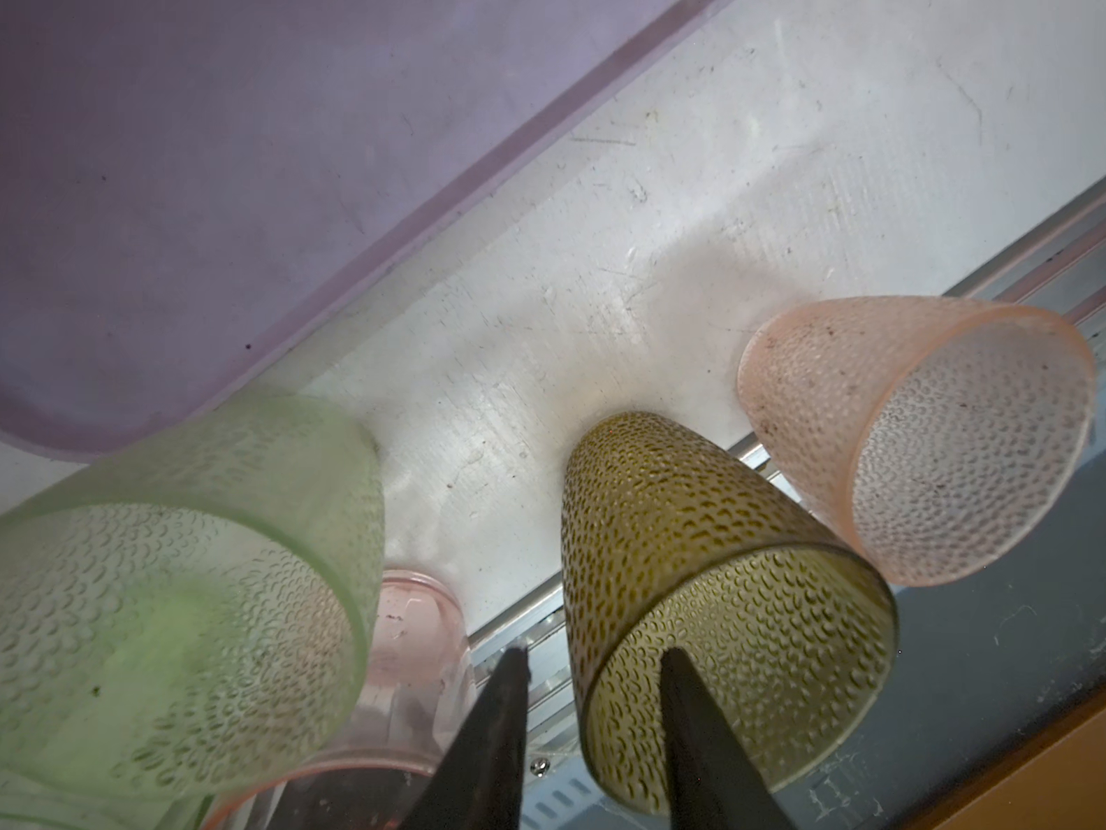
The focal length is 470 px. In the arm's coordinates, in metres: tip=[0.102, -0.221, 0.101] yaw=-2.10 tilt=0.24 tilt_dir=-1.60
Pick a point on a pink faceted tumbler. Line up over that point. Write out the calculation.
Pink faceted tumbler: at (918, 406)
Spot straight below the gripper: (583, 664)
Gap right in the picture ≈ 0.134 m
Gap up in the picture ≈ 0.025 m
Picture right, in the arm's axes = (cos(yaw), sin(yaw)) = (cos(-2.10), sin(-2.10)) = (-0.505, -0.863)
Picture up, in the arm's axes = (-sin(yaw), cos(yaw)) = (0.863, -0.505)
Move = gap right · picture right + gap up · picture up = 0.134 · (-0.505, -0.863) + 0.025 · (0.863, -0.505) = (-0.046, -0.128) m
Goal = tip + move = (0.102, -0.221) + (-0.046, -0.128) = (0.056, -0.349) m
Distance to move = √((-0.046)² + (-0.128)²) = 0.136 m
Lined up already (within 0.02 m)? 0.136 ≥ 0.02, so no
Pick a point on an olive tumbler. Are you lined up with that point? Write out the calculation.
Olive tumbler: at (699, 563)
Spot straight below the gripper: (583, 664)
Gap right in the picture ≈ 0.023 m
Gap up in the picture ≈ 0.023 m
Picture right, in the arm's axes = (cos(yaw), sin(yaw)) = (cos(-2.10), sin(-2.10)) = (-0.505, -0.863)
Picture up, in the arm's axes = (-sin(yaw), cos(yaw)) = (0.863, -0.505)
Move = gap right · picture right + gap up · picture up = 0.023 · (-0.505, -0.863) + 0.023 · (0.863, -0.505) = (0.008, -0.031) m
Goal = tip + move = (0.102, -0.221) + (0.008, -0.031) = (0.110, -0.252) m
Distance to move = √(0.008² + (-0.031)²) = 0.032 m
Lined up (within 0.02 m)? 0.032 ≥ 0.02, so no
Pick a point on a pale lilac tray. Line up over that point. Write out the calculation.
Pale lilac tray: at (186, 167)
Spot straight below the gripper: (583, 664)
Gap right in the picture ≈ -0.089 m
Gap up in the picture ≈ 0.095 m
Picture right, in the arm's axes = (cos(yaw), sin(yaw)) = (cos(-2.10), sin(-2.10)) = (-0.505, -0.863)
Picture up, in the arm's axes = (-sin(yaw), cos(yaw)) = (0.863, -0.505)
Move = gap right · picture right + gap up · picture up = -0.089 · (-0.505, -0.863) + 0.095 · (0.863, -0.505) = (0.127, 0.029) m
Goal = tip + move = (0.102, -0.221) + (0.127, 0.029) = (0.229, -0.192) m
Distance to move = √(0.127² + 0.029²) = 0.130 m
Lined up already (within 0.02 m)? 0.130 ≥ 0.02, so no
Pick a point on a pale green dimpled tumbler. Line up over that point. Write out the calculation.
Pale green dimpled tumbler: at (144, 624)
Spot straight below the gripper: (583, 664)
Gap right in the picture ≈ -0.106 m
Gap up in the picture ≈ -0.010 m (measured parallel to the ground, though from here the point appears above the landing spot)
Picture right, in the arm's axes = (cos(yaw), sin(yaw)) = (cos(-2.10), sin(-2.10)) = (-0.505, -0.863)
Picture up, in the arm's axes = (-sin(yaw), cos(yaw)) = (0.863, -0.505)
Move = gap right · picture right + gap up · picture up = -0.106 · (-0.505, -0.863) + (-0.010) · (0.863, -0.505) = (0.045, 0.097) m
Goal = tip + move = (0.102, -0.221) + (0.045, 0.097) = (0.147, -0.124) m
Distance to move = √(0.045² + 0.097²) = 0.107 m
Lined up already (within 0.02 m)? 0.107 ≥ 0.02, so no
